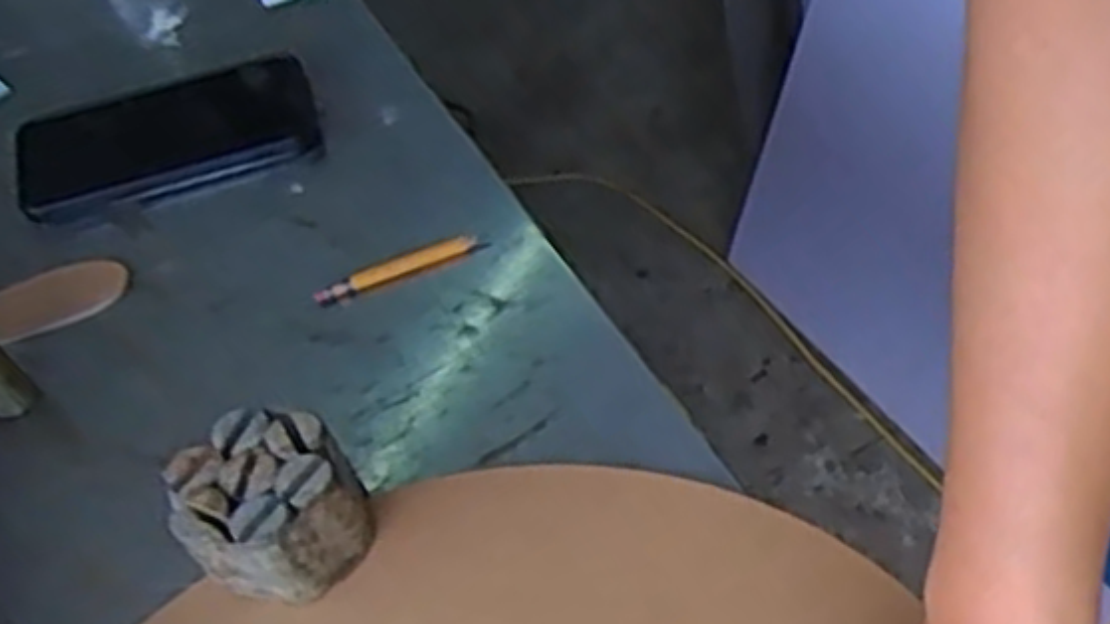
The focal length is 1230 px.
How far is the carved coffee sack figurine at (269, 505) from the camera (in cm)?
54.1
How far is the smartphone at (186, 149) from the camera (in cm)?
69.9
